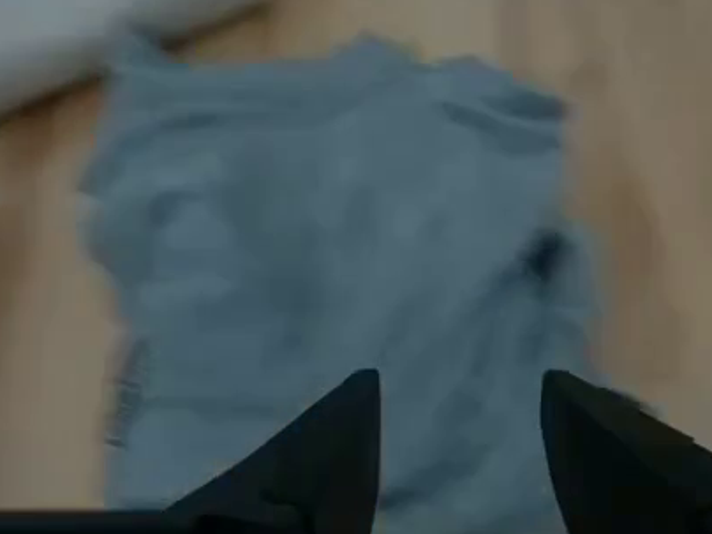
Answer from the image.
Seen from the wrist camera, the grey cloth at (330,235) is offset from the fingertips by 4.9 cm to the left.
The grey cloth appears at a camera distance of 25.1 cm.
